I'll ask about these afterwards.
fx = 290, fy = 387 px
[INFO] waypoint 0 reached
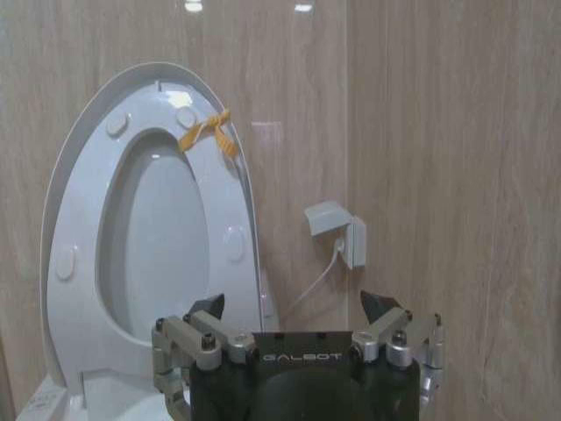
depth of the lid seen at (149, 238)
56.2 cm
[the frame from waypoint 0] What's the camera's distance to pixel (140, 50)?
77.6 cm
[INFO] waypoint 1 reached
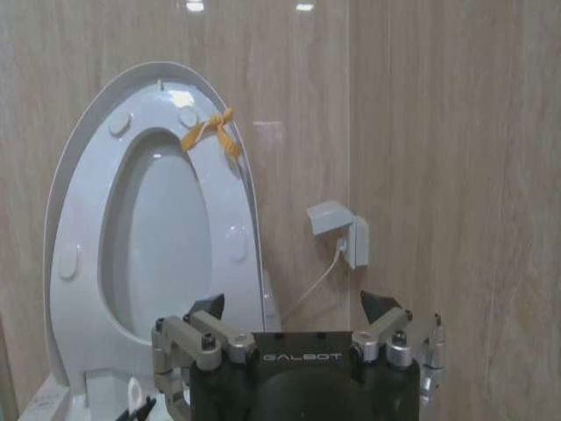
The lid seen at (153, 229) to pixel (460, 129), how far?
54.8 cm
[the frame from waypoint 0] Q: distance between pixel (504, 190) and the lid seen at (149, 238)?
57.8 cm
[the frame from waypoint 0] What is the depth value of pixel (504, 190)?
32.1 cm
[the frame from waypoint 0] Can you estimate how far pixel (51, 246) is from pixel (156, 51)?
47.4 cm
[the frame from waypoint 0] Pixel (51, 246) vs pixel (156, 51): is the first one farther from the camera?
Nope
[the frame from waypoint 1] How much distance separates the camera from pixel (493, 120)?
33.8 cm
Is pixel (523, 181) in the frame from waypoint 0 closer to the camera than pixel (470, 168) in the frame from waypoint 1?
Yep
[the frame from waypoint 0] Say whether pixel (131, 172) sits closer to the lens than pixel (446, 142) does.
Nope
